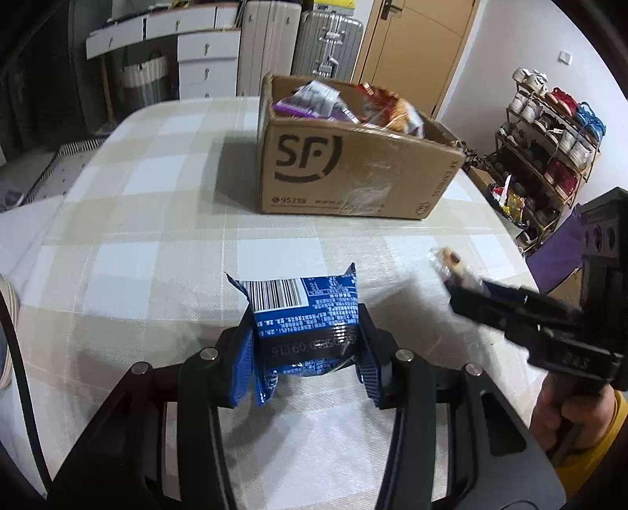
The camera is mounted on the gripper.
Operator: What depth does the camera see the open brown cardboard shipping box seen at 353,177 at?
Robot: Roughly 9.4 inches.
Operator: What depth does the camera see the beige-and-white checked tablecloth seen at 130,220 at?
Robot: Roughly 9.2 inches.
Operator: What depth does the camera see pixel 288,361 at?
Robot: Roughly 3.5 inches.
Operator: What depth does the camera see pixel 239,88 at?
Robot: Roughly 52.4 inches.
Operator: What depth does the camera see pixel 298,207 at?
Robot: Roughly 10.6 inches.
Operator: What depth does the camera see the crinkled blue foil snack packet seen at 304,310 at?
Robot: Roughly 3.9 inches.
